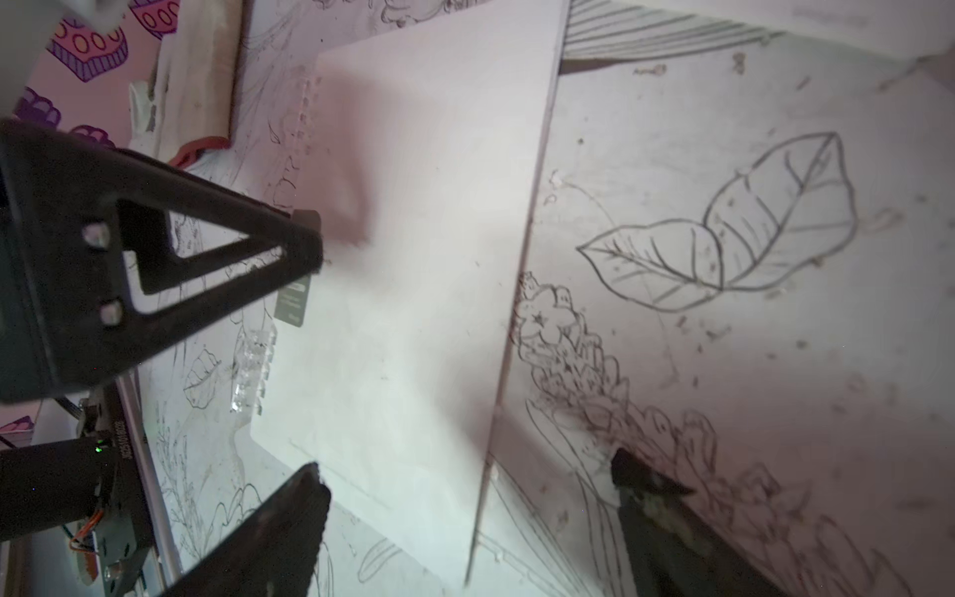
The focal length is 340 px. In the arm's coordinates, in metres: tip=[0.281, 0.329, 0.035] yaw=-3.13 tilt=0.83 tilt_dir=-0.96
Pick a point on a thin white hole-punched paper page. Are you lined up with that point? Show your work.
Thin white hole-punched paper page: at (423, 117)
Spot straight below the gripper: (510, 461)
Gap right in the picture ≈ -0.039 m
Gap up in the picture ≈ 0.138 m
Picture right, in the arm's axes = (cos(yaw), sin(yaw)) = (cos(-3.13), sin(-3.13)) = (-1.000, -0.012)
Picture up, in the arm's axes = (-sin(yaw), cos(yaw)) = (0.012, -1.000)
Move = gap right × picture right + gap up × picture up = -0.039 × (-1.000, -0.012) + 0.138 × (0.012, -1.000) = (0.041, -0.138) m
Target = tip + move = (0.281, 0.329) + (0.041, -0.138) = (0.322, 0.191) m
Length of the move = √(0.041² + (-0.138)²) = 0.144 m
Lined up (within 0.02 m)? 0.144 ≥ 0.02, so no
